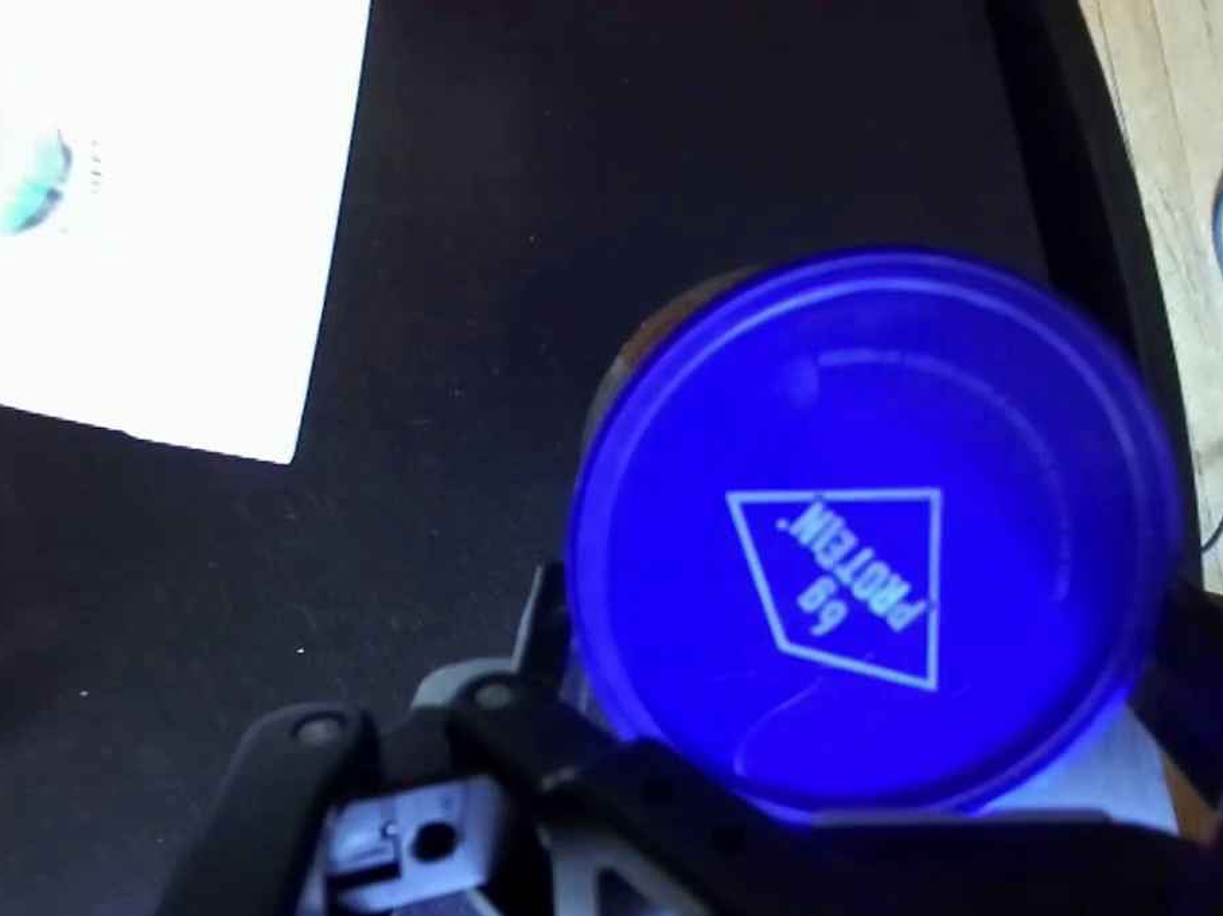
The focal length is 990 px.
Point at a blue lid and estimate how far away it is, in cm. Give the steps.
Position in the image: (872, 546)
Endpoints: (567, 543), (1179, 519)
Apparent size = √((1179 − 567)² + (543 − 519)²) = 612 px
Real size ≈ 8.7 cm
Distance from the camera = focal length × real size ÷ apparent size = 990 × 8.7 ÷ 612 = 14.1 cm
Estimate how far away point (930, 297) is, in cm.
13.5
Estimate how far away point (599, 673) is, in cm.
13.7
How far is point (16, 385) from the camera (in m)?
0.31
